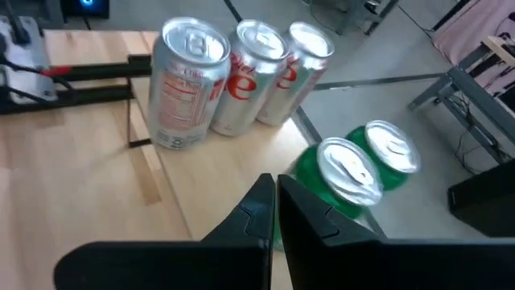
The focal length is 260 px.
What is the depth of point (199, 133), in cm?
26.9
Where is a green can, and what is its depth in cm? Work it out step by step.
Pixel: (333, 169)
Edges: (307, 149), (378, 201)
Apparent size = sqrt((378 - 307)**2 + (201 - 149)**2) = 88 px
Physical size ~ 6.1 cm
Distance = focal length * physical size / apparent size = 260 * 6.1 / 88 = 18.0 cm
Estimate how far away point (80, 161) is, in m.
0.38
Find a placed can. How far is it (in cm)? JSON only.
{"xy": [311, 47], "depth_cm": 27.5}
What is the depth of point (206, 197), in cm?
27.0
